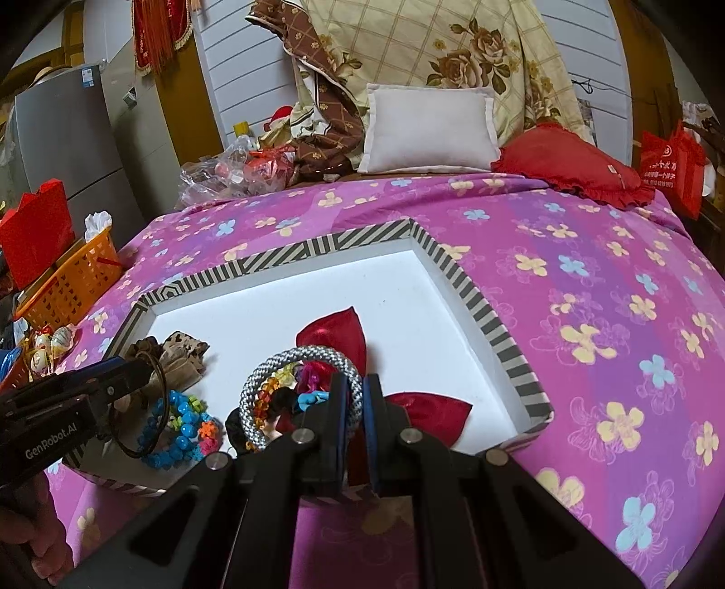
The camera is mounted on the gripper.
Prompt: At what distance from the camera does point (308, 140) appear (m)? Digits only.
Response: 0.74

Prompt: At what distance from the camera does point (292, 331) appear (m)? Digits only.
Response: 0.22

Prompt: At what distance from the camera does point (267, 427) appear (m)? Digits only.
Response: 0.15

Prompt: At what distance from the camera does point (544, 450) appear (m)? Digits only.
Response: 0.11

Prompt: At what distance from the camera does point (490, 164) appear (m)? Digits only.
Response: 0.58

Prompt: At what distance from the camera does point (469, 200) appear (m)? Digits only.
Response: 0.37

